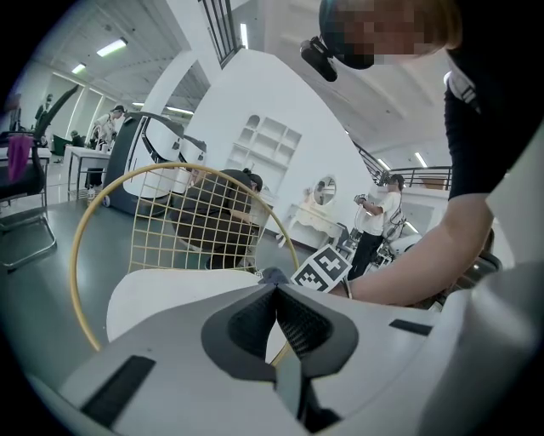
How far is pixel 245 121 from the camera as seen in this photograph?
6.066ft

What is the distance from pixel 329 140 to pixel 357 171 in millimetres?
902

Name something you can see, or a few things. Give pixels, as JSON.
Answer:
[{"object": "seat", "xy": [171, 290]}]

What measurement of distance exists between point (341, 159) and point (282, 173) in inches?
49.38

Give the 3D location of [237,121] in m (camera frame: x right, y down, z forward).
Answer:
(-0.645, -1.720, 1.882)

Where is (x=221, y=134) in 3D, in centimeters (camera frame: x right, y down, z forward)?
(-92.1, -148.9, 190.2)

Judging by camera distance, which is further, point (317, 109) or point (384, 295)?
point (317, 109)

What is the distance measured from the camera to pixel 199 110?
71.03 inches

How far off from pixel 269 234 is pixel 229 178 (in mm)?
2099

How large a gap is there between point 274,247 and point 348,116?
7.231 metres

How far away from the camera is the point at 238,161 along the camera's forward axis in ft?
6.630

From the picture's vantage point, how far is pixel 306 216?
2.039 meters

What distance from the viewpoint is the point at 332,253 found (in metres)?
0.229

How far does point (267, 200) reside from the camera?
5.914ft

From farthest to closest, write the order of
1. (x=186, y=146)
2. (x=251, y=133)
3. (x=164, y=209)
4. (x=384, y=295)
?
(x=251, y=133)
(x=186, y=146)
(x=164, y=209)
(x=384, y=295)

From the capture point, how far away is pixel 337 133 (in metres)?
2.155

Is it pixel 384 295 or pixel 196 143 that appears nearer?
pixel 384 295

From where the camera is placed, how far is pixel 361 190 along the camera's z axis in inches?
98.00
